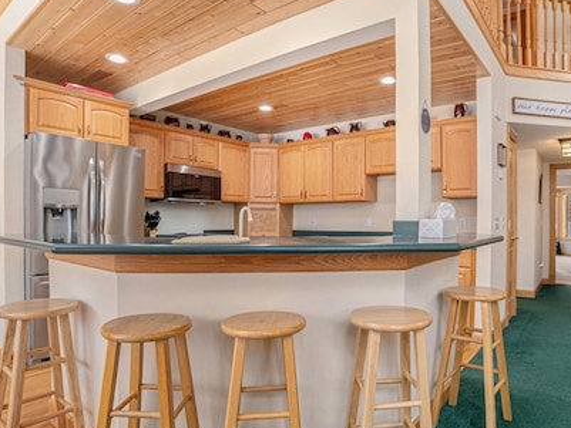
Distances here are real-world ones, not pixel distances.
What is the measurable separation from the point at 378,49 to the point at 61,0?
84.7 inches

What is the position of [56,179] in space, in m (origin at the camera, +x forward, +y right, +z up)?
(3.18, -1.77, 0.27)

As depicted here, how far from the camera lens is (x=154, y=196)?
177 inches

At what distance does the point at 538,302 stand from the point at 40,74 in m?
6.41

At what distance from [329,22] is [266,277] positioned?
165cm

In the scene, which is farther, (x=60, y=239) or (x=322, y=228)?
(x=322, y=228)

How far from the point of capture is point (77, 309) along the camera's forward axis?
76.2 inches

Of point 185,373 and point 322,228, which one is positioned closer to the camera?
point 185,373

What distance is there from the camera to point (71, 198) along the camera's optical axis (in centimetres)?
325

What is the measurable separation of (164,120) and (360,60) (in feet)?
8.94

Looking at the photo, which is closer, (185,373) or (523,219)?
(185,373)

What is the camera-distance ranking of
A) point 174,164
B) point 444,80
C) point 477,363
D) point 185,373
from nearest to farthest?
point 185,373 < point 477,363 < point 444,80 < point 174,164

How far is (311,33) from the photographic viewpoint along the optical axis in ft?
8.10

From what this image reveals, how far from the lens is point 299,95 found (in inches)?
167

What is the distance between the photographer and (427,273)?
1.97m

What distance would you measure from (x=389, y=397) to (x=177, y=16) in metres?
2.65

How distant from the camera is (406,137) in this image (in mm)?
2030

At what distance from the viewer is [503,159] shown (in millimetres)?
3720

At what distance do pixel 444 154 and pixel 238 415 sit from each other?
3.54m

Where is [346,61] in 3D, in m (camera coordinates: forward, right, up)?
(3.26, 0.53, 1.30)

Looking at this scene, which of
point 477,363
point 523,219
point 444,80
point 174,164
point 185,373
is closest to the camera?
point 185,373

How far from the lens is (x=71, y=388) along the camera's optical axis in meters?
1.83

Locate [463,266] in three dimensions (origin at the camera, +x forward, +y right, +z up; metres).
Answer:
(3.62, 1.75, -0.51)
